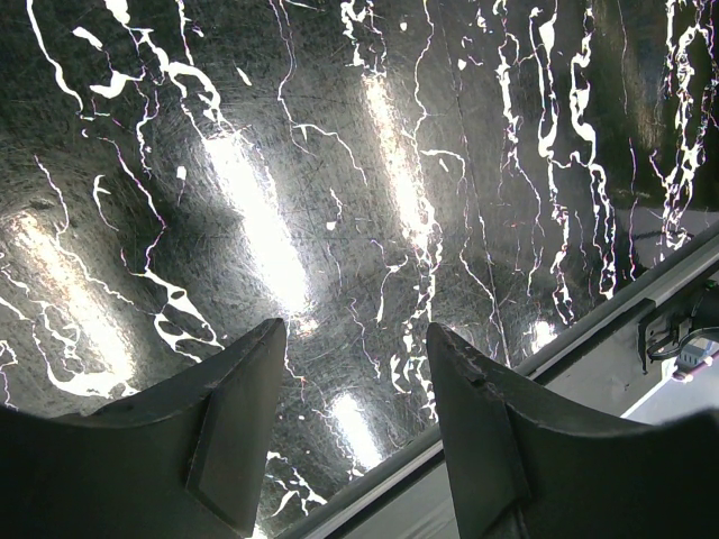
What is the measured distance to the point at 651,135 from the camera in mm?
396

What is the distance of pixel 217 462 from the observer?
8.1cm

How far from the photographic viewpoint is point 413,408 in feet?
1.140

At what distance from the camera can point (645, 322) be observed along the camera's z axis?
1.532 ft

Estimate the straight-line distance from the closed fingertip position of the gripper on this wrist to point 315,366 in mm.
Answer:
154

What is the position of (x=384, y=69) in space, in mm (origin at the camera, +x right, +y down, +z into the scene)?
(14, -123, 261)

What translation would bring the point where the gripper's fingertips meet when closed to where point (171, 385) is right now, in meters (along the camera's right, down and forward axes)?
(-0.036, 0.003, -0.063)

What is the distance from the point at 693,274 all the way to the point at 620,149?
0.221 metres

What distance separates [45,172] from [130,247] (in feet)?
0.161

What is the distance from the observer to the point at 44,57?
18.7 cm

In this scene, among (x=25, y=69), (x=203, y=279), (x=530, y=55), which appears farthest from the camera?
(x=530, y=55)

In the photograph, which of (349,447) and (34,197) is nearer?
(34,197)

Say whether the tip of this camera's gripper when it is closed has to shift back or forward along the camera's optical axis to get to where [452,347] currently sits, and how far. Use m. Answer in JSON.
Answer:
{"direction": "back", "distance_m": 0.032}

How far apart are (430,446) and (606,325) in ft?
0.766

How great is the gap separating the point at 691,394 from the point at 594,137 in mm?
424

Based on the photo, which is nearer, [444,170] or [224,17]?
[224,17]

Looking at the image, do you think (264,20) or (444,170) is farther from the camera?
(444,170)

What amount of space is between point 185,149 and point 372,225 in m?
0.120

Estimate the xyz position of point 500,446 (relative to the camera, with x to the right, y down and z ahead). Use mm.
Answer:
(24, 30, 76)

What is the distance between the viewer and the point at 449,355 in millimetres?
116

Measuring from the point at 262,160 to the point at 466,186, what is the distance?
0.149 metres

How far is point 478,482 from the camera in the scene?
3.51 inches

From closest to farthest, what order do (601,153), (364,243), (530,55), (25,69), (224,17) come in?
(25,69)
(224,17)
(364,243)
(530,55)
(601,153)

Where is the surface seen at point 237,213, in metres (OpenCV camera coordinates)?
(-0.069, -0.033, 0.244)

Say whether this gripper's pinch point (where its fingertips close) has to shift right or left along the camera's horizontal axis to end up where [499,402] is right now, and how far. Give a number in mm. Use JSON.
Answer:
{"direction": "right", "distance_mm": 27}

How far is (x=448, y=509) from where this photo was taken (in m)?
0.397

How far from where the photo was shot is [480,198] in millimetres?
322
